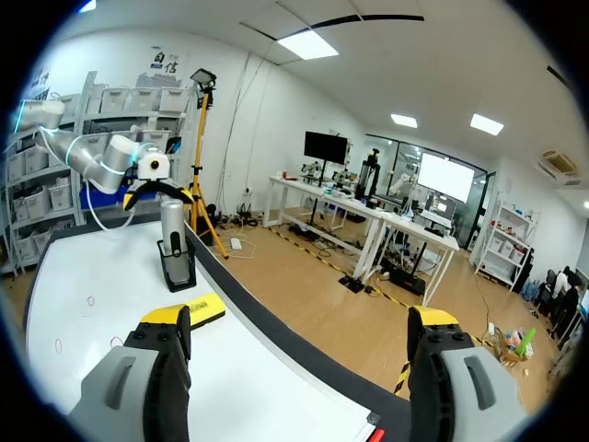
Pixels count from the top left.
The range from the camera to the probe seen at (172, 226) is 0.33m.
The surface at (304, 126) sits 3.47m from the camera.
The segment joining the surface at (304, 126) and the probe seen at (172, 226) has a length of 3.70m.
